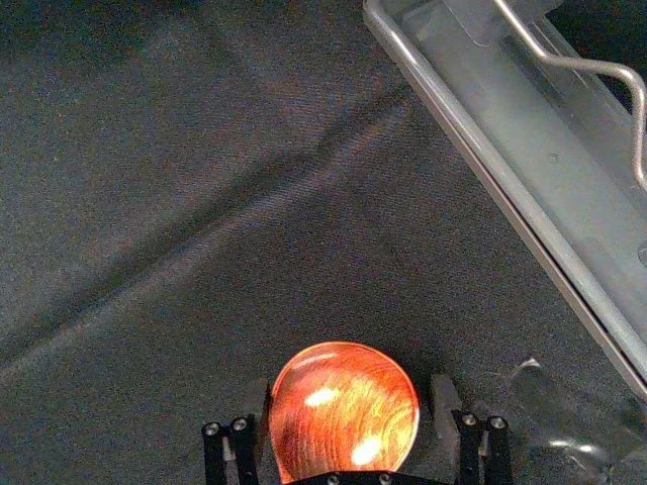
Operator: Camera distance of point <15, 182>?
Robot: Approximately 21.5 centimeters.
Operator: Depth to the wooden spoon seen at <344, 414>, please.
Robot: The depth is 16.2 centimeters.
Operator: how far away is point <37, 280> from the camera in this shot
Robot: It's about 20.6 centimeters away.
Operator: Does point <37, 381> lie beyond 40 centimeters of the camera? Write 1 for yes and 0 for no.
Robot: 0
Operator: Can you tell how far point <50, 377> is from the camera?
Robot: Around 19.7 centimeters.
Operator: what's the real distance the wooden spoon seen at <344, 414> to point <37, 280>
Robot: Looks like 17.1 centimeters.
